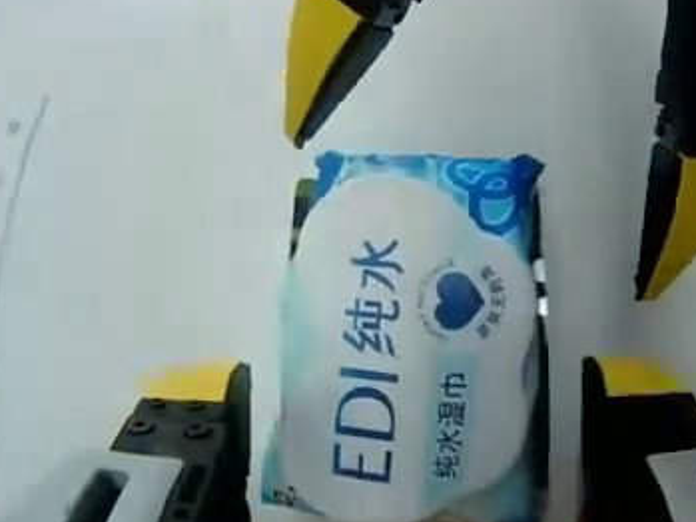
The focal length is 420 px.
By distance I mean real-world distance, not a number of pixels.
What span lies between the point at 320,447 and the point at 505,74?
206mm

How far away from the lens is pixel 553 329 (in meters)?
0.174

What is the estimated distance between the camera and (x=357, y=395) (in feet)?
0.390

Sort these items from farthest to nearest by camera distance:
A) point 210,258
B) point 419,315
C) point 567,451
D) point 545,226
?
point 210,258
point 545,226
point 567,451
point 419,315

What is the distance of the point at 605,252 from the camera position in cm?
17.7

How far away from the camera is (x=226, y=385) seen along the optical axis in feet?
0.321

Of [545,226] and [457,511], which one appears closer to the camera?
[457,511]

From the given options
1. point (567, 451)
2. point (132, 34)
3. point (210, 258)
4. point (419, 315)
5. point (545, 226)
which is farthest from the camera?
point (132, 34)

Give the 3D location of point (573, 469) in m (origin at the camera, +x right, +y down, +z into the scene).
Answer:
(0.096, 0.101, 0.157)

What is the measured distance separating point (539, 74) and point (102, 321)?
286 mm

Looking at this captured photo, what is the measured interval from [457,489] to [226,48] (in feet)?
0.879

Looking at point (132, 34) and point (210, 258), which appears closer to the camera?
point (210, 258)

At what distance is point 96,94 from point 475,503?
1.078 feet

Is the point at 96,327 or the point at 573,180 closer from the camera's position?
the point at 573,180

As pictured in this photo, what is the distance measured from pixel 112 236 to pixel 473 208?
8.02 inches

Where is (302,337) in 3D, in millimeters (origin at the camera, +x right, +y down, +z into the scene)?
(-14, 23, 127)

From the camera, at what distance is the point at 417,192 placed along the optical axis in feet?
0.419

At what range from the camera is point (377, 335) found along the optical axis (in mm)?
120

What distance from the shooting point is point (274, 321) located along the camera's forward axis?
197 millimetres

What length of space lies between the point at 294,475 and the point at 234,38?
0.824ft

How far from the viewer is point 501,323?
112 millimetres

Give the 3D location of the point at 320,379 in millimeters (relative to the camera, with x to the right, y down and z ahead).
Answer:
(-9, 35, 122)

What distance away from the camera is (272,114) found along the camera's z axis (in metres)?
0.224
